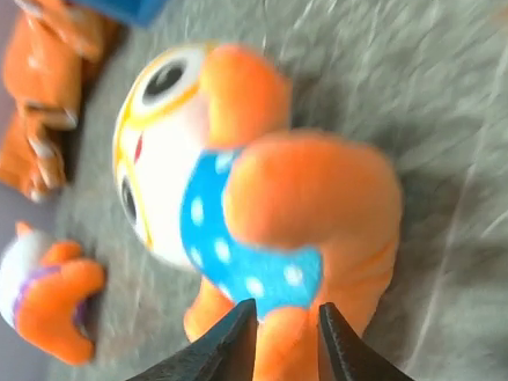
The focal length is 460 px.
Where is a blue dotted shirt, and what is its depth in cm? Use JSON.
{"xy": [275, 278], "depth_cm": 17.1}
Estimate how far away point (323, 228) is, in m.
0.151
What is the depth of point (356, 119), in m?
0.221
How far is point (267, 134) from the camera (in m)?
0.176
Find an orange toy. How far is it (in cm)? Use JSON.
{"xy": [46, 283], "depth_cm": 44.5}
